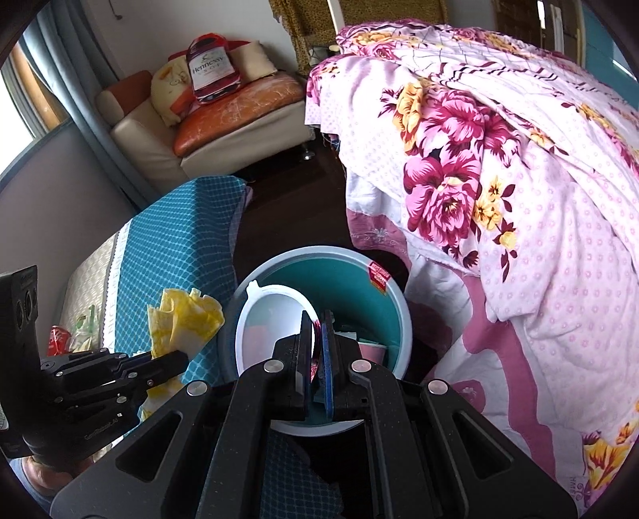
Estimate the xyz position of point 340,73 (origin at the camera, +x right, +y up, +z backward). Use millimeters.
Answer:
(53, 389, -412)

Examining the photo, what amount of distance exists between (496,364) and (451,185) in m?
0.237

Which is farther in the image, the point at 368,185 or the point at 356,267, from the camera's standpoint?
the point at 368,185

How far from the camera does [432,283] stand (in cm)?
33.2

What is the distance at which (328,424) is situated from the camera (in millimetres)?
205

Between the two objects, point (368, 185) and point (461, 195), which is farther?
point (368, 185)

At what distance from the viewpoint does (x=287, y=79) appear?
0.958 m

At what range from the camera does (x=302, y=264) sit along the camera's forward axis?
1.105ft

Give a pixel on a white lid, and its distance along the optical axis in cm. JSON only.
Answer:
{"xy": [264, 319], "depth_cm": 13.1}

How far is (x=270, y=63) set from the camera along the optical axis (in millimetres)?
1047

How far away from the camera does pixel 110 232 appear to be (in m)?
0.806

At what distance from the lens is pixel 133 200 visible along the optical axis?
931 mm

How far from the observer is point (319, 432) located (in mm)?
200

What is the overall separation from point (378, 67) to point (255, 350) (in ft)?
1.586

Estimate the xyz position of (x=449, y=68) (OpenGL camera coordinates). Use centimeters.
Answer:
(21.2, 29.9, -25.6)

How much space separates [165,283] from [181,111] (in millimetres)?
1215

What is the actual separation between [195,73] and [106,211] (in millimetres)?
833

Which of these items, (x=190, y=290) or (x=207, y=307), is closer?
(x=207, y=307)
